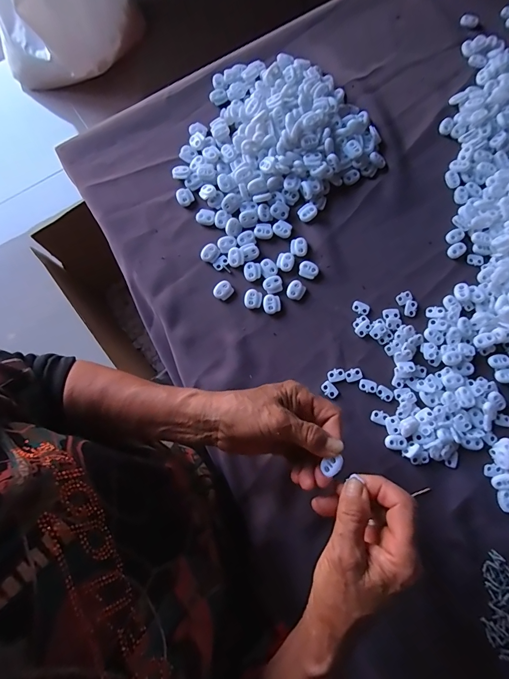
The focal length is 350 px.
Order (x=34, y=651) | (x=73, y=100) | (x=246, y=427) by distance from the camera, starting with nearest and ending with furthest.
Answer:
(x=34, y=651) → (x=246, y=427) → (x=73, y=100)

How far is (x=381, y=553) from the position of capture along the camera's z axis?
0.806 ft

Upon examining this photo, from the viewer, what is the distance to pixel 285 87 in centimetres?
42.8

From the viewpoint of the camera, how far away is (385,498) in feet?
0.86

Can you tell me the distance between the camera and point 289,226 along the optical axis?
41.7cm

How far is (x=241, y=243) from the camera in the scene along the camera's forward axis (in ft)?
1.35

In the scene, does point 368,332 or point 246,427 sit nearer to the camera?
point 246,427

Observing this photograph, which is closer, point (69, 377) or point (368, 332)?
point (69, 377)

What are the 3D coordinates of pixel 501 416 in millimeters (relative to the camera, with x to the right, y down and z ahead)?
(265, 82, 380)

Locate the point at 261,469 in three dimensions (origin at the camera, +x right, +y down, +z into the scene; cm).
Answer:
(0.7, 13.7, 37.4)

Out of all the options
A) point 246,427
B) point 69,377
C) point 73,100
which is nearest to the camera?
point 246,427

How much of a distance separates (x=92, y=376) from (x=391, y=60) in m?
0.54

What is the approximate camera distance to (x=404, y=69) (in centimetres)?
46.7

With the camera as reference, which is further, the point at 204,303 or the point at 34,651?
the point at 204,303

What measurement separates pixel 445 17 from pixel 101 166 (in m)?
0.50

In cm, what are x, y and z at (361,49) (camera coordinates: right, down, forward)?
(14.1, -38.2, 46.7)

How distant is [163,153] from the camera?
1.450 feet

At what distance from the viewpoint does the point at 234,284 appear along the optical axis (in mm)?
408

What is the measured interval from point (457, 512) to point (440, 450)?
0.210 ft

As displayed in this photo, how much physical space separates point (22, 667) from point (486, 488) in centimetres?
40.2

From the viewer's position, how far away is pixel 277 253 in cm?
41.2

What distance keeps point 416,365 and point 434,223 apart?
174mm

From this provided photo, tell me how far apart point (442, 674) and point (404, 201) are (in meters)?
0.51
